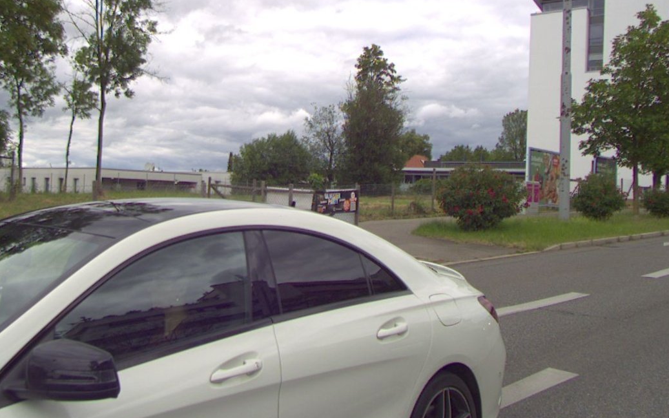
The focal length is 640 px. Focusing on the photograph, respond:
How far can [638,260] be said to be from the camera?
14.4 metres

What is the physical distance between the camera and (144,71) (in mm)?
30695

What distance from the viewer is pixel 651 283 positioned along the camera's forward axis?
11113mm

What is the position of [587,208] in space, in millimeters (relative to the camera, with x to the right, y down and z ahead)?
(9280, -52, 25987)

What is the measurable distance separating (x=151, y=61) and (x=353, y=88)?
31.0 m

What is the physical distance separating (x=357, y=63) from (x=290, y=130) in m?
12.4

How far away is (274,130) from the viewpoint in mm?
56451

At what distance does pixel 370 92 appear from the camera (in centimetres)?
6000

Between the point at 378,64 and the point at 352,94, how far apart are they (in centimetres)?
478

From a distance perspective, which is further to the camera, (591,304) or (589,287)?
(589,287)

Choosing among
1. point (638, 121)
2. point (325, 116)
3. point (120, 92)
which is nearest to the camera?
point (638, 121)

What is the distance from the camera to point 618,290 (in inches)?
402

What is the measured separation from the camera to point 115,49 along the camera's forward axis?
102 feet

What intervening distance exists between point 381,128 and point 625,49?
100 ft

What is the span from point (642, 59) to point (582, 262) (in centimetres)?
1853

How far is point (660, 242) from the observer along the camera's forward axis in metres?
19.2

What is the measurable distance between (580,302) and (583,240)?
9.62 metres

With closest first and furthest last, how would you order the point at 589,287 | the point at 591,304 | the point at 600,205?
the point at 591,304
the point at 589,287
the point at 600,205

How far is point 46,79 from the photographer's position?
117 feet

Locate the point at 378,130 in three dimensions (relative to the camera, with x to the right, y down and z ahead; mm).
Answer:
(3751, -6891, 59970)

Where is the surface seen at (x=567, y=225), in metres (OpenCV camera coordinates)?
(6.50, 0.43, 19.68)

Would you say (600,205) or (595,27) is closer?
(600,205)

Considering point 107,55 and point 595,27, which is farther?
point 595,27
